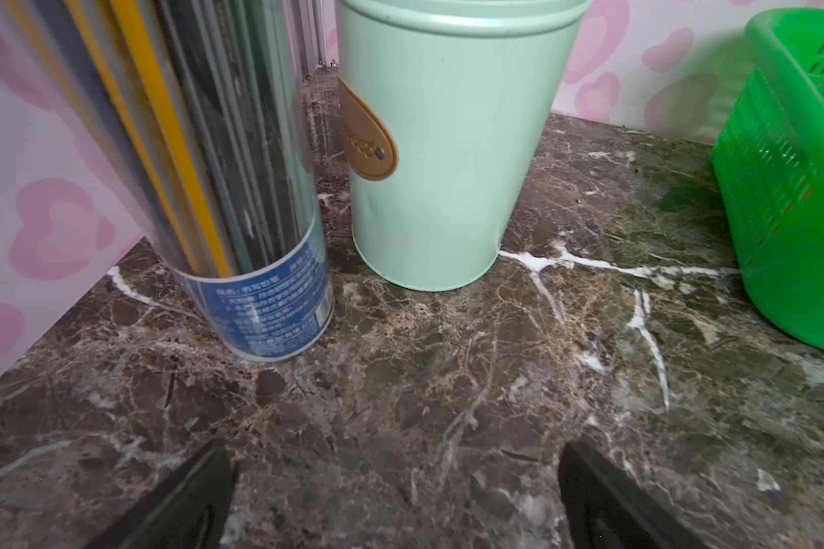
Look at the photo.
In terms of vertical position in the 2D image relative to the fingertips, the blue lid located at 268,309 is further up.
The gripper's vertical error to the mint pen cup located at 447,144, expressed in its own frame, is 6.5 cm up.
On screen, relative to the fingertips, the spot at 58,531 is lower.
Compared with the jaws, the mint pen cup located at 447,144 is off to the right.
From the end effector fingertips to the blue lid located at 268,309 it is 8.6 cm.
